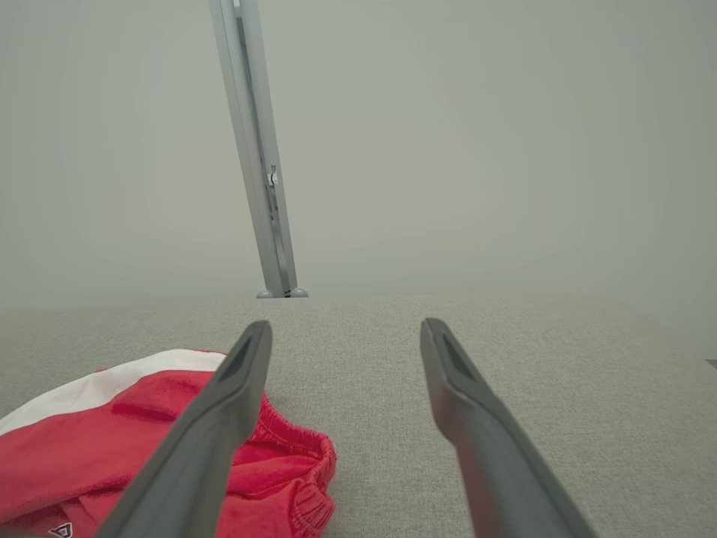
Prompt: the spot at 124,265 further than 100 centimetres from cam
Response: Nope

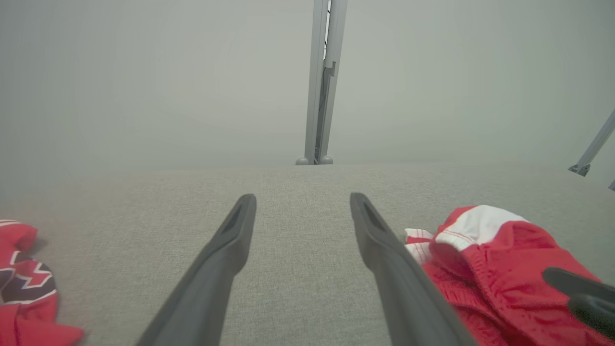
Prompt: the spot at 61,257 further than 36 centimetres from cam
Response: Nope

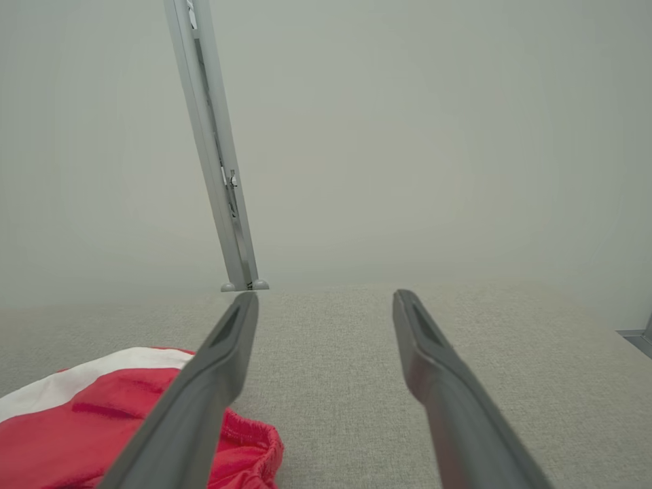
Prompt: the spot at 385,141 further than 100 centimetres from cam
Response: Nope

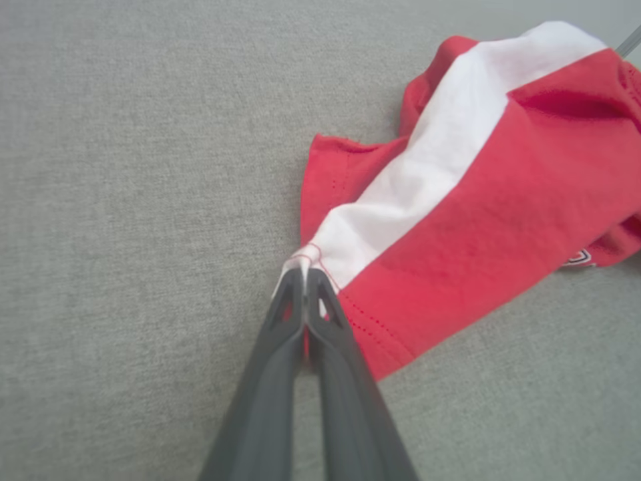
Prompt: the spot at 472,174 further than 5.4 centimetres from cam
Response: Yep

